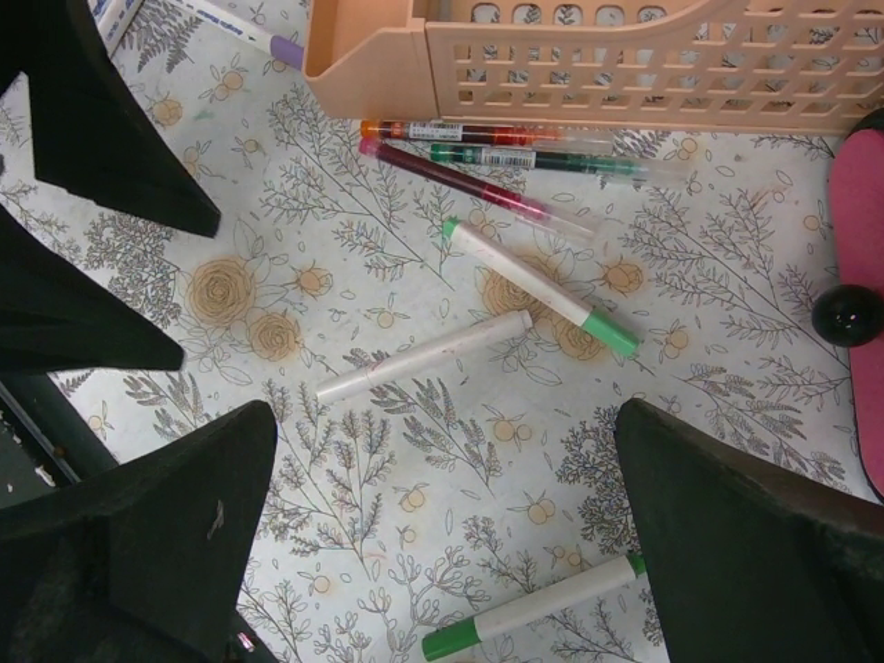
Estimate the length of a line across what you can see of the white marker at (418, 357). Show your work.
Physical span ≈ 12.3 cm
Opposite edges: (316, 396), (530, 317)
Span in the image = √((530 − 316)² + (396 − 317)²) = 228 px
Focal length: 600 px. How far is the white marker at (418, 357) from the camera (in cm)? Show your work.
Depth = focal length × physical span ÷ span in the image = 600 × 12.3 ÷ 228 = 32.4 cm
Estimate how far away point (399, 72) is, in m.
0.29
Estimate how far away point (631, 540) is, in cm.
31.4
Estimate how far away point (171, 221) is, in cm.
26.9
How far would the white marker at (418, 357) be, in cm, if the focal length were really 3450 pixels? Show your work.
Depth = focal length × physical span ÷ span in the image = 3450 × 12.3 ÷ 228 = 186.1 cm
